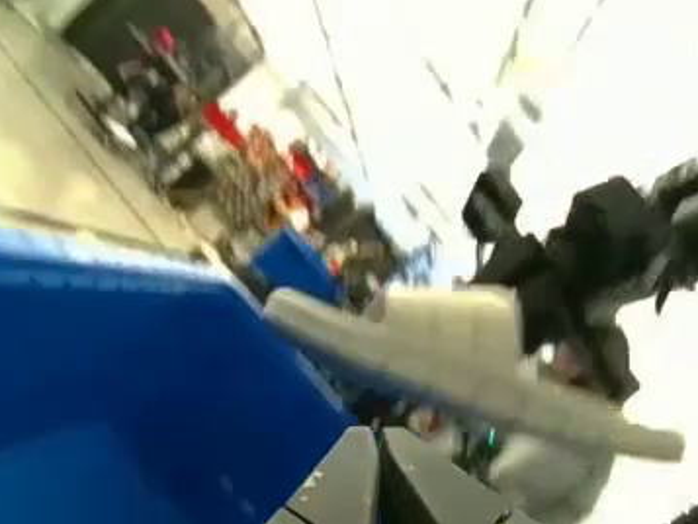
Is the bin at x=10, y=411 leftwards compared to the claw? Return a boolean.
True
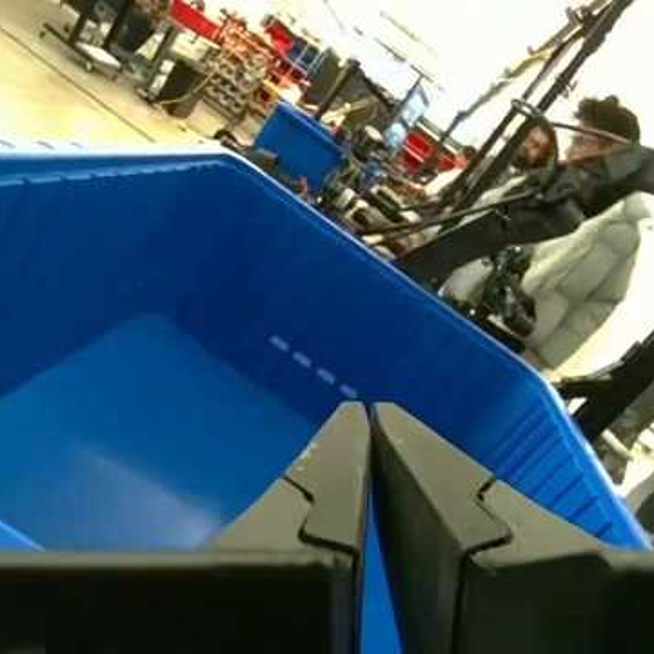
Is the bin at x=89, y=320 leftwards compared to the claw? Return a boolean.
True
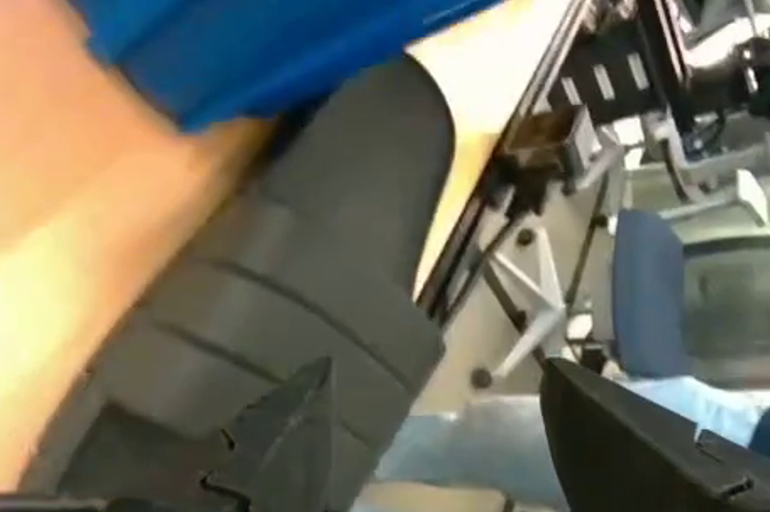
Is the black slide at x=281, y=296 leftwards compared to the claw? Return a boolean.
True
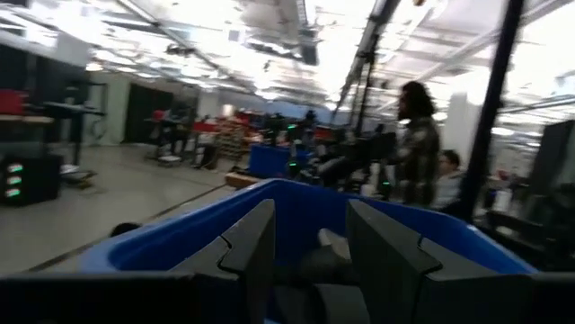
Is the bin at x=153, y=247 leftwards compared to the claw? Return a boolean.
True
